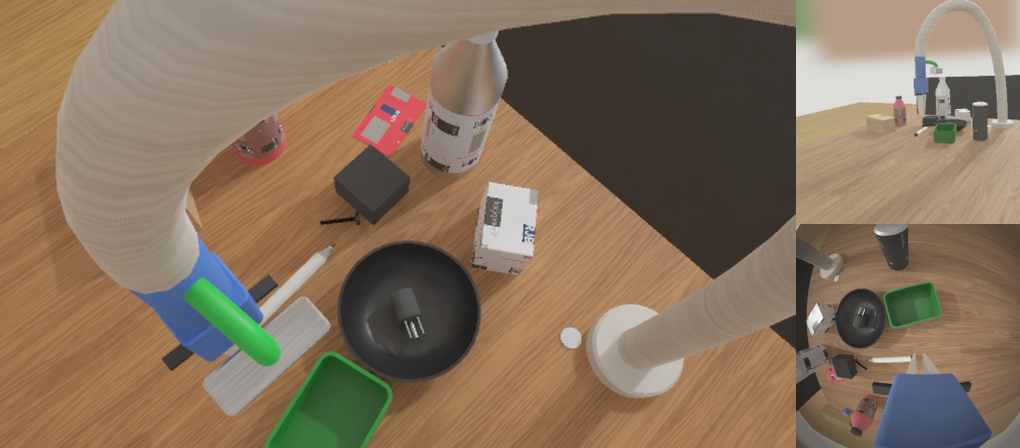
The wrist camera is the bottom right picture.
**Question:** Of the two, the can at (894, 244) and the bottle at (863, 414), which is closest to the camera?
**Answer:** The can is closer.

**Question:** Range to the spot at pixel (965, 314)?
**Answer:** I'd say 233 mm.

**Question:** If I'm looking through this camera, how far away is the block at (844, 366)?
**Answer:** Maybe 225 mm.

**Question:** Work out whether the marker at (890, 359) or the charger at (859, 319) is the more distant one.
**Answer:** The marker, by depth.

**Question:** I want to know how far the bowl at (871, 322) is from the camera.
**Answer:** The camera is 239 mm from the bowl at (871, 322).

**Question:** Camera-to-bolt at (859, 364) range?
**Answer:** It's 252 mm away.

